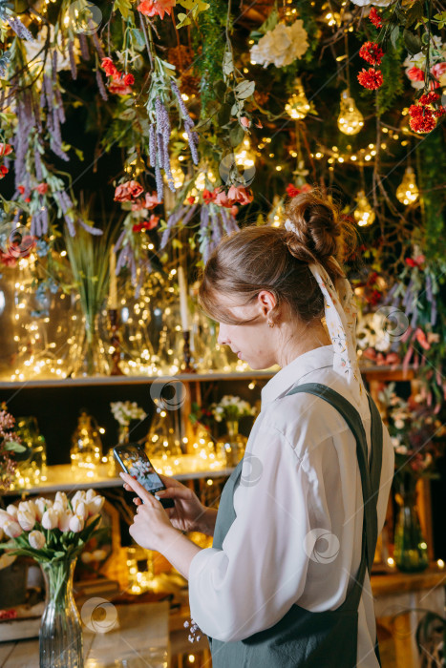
From the smartphone at (140, 469) to the glass vase at (409, 532) it is 125 cm.
The real-world distance between the shirt sleeve at (256, 548) and pixel (283, 535) is approximately 4 cm.
Seen from the camera, the white hair ribbon at (340, 323) lies at a depth of 149 cm.
Along the camera's viewing axis, the vase with flowers at (232, 421) is 261 cm out.
Looking through the camera, the glass vase at (409, 532) is about 276 cm away.
The scene depth at the smartphone at (140, 469) is 176 cm.
Measured from the camera, the shirt sleeve at (256, 548) is 137 cm away.
